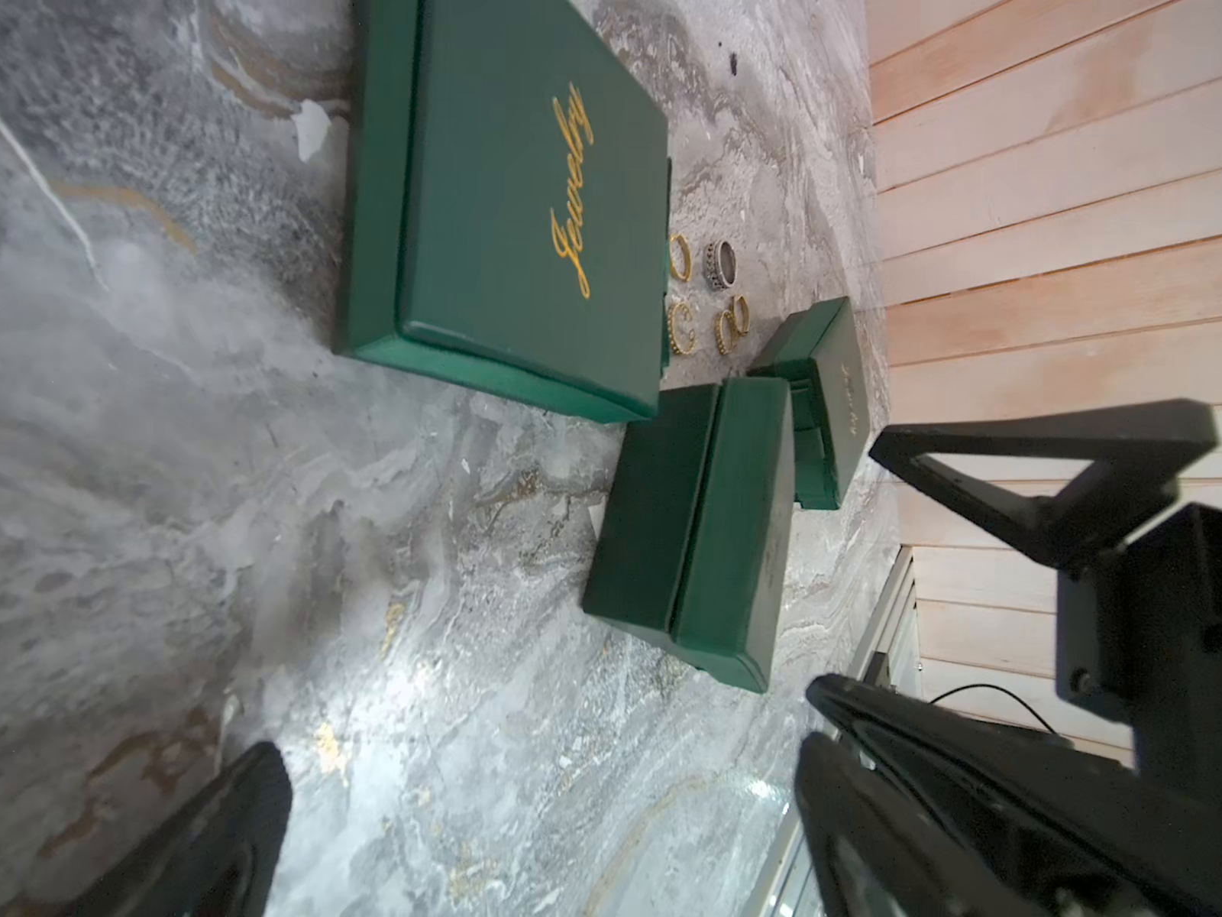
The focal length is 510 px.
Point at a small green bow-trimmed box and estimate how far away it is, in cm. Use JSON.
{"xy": [684, 584], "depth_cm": 15.6}
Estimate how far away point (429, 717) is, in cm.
12.8
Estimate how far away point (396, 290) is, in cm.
8.7
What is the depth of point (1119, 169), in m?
0.463
